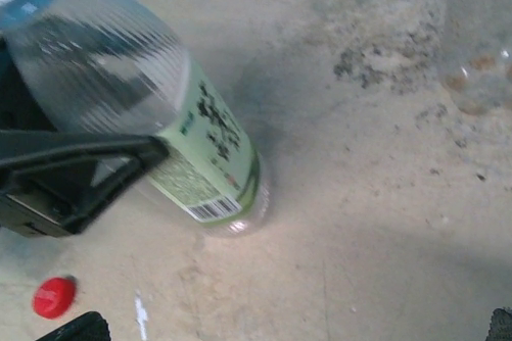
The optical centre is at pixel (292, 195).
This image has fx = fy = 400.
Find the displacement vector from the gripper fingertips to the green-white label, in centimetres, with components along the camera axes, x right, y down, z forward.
(-4.5, -5.4, 10.5)
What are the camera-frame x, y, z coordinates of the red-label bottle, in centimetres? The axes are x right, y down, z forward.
(13.6, -9.5, 27.0)
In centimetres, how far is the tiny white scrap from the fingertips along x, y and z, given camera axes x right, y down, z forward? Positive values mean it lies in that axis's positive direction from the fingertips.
(-10.4, 5.0, 17.5)
